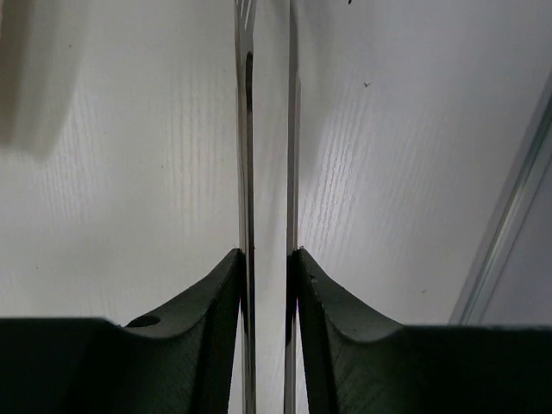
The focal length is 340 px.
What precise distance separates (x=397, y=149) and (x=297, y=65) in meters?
0.077

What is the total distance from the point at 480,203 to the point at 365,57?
0.384ft

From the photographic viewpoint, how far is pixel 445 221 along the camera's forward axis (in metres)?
0.219

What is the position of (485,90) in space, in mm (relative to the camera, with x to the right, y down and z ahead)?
(117, -67, 187)

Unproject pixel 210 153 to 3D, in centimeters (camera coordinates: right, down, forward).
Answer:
(-4.1, -3.5, 20.9)

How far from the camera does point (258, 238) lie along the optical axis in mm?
231

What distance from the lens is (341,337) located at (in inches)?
2.39

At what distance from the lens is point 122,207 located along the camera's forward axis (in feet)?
0.744

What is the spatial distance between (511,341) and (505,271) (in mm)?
242

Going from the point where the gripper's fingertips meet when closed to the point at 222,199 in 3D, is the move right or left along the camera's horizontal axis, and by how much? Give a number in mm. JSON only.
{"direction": "left", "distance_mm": 31}

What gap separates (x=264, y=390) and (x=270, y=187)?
0.184 meters

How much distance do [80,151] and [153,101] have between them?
6.0 centimetres

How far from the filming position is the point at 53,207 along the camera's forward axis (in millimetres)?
229

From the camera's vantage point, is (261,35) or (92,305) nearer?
(261,35)

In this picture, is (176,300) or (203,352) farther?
(176,300)

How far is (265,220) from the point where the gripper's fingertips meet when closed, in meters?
0.078

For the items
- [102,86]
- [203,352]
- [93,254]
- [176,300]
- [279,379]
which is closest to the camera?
[203,352]

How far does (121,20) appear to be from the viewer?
0.183 m

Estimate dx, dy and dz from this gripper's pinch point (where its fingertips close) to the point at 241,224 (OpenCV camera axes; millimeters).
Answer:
(-20, -10, 78)

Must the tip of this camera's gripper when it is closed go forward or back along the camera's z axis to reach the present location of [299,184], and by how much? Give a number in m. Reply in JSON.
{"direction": "forward", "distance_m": 0.065}

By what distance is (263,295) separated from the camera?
0.818 feet

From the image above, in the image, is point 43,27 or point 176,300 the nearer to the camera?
point 176,300

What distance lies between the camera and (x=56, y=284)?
10.04 inches

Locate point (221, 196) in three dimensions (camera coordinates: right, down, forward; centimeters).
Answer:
(-3.5, -0.9, 22.0)

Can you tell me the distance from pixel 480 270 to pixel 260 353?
0.577 ft

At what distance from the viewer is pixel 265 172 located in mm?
212

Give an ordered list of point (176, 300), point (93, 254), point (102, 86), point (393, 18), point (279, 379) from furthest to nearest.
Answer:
point (279, 379) > point (93, 254) > point (102, 86) > point (393, 18) > point (176, 300)
